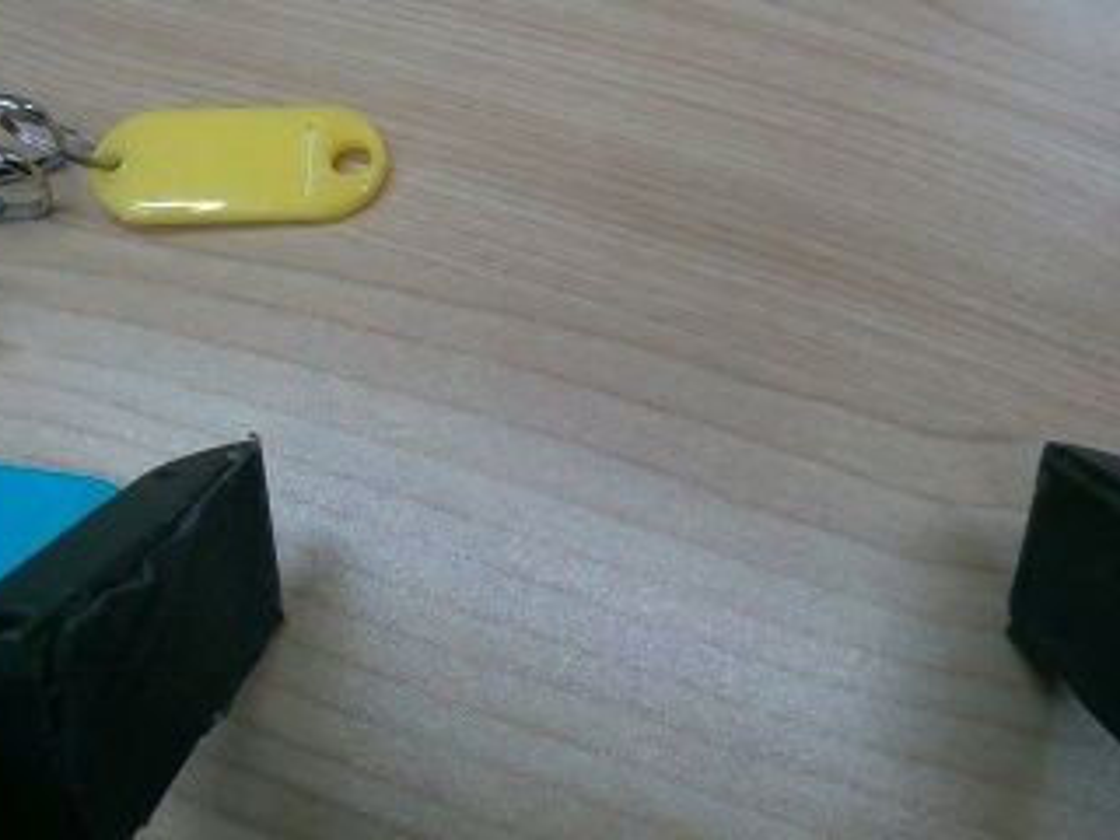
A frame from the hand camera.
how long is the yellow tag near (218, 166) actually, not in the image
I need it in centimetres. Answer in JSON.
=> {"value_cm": 4}
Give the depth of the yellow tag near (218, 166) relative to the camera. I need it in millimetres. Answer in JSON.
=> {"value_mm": 124}
